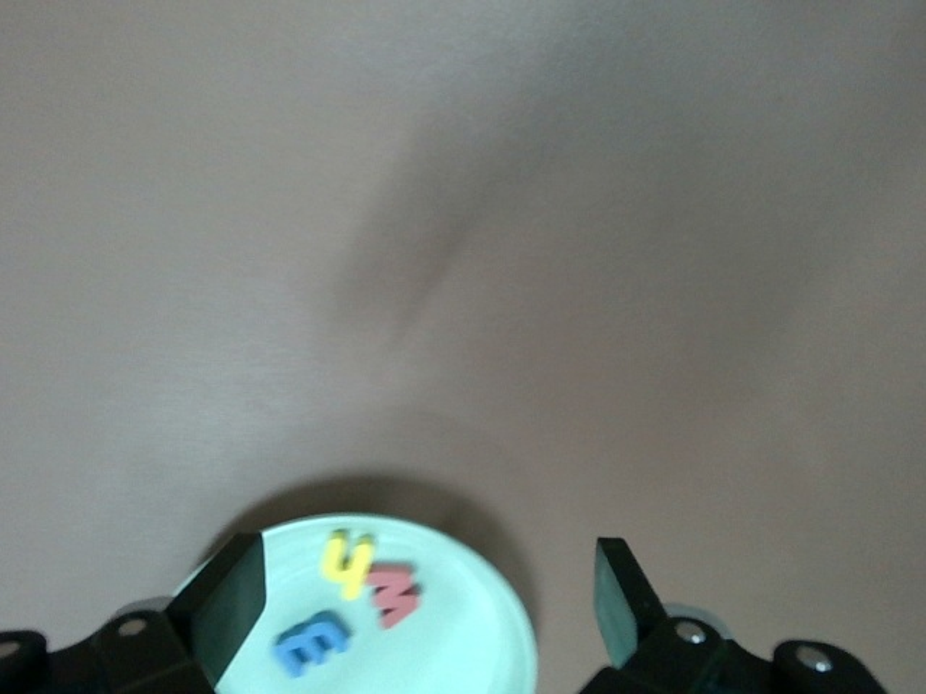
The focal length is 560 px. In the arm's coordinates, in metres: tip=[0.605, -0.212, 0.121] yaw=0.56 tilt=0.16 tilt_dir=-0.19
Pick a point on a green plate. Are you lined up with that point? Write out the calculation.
Green plate: pixel (485, 615)
Where the gripper would land: (417, 425)
Offset right in the picture ≈ 0.032 m
Offset up in the picture ≈ -0.110 m
Picture right, in the arm's axes = (cos(yaw), sin(yaw)) = (cos(0.56), sin(0.56)) = (0.847, 0.531)
Picture up, in the arm's axes = (-sin(yaw), cos(yaw)) = (-0.531, 0.847)
Move = offset right · picture right + offset up · picture up = 0.032 · (0.847, 0.531) + (-0.110) · (-0.531, 0.847) = (0.086, -0.076) m
Target = tip + move = (0.605, -0.212) + (0.086, -0.076) = (0.691, -0.288) m
Length of the move = √(0.086² + (-0.076)²) = 0.115 m
Lined up (within 0.02 m)? 0.115 ≥ 0.02, so no
